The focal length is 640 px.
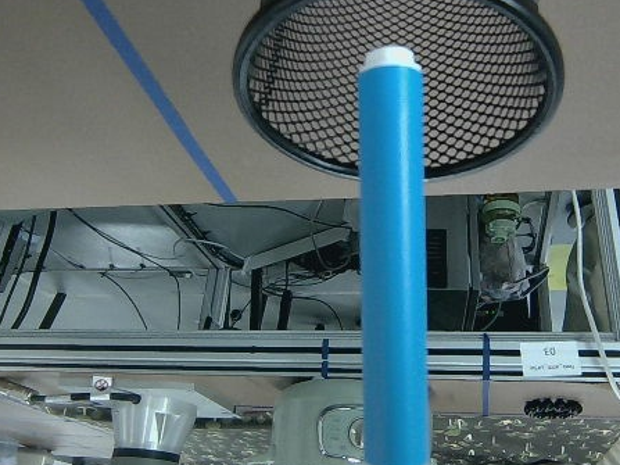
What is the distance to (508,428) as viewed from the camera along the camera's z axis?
118.3 cm

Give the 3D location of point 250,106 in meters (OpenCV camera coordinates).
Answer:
(-0.018, -0.037, 0.189)

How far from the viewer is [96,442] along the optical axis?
184.5cm

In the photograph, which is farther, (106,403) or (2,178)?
(106,403)

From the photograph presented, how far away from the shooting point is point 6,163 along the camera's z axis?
0.430 m

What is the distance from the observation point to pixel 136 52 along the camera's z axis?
318 mm

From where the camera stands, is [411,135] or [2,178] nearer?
[411,135]

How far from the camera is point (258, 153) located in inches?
15.44

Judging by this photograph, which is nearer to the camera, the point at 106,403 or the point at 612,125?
the point at 612,125

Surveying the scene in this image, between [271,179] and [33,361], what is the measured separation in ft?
2.880

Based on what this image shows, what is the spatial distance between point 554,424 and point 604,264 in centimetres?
32.0

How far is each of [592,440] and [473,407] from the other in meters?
0.305

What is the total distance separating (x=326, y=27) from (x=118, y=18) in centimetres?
13.2

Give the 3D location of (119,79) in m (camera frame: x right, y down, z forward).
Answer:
(-0.100, -0.081, 0.340)

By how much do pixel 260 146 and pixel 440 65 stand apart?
185 millimetres

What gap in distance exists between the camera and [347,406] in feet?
3.094

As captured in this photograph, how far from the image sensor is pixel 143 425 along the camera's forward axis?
115.5 centimetres

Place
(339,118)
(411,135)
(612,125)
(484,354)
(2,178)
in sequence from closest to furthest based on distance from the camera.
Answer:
(411,135) < (339,118) < (612,125) < (2,178) < (484,354)

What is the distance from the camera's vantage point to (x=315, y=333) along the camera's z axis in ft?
3.393

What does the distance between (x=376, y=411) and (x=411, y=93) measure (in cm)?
6.8

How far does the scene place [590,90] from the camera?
0.313m

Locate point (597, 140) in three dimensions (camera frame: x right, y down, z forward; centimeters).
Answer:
(16.0, -5.1, 34.9)

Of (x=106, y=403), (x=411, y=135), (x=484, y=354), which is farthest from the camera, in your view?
(x=106, y=403)
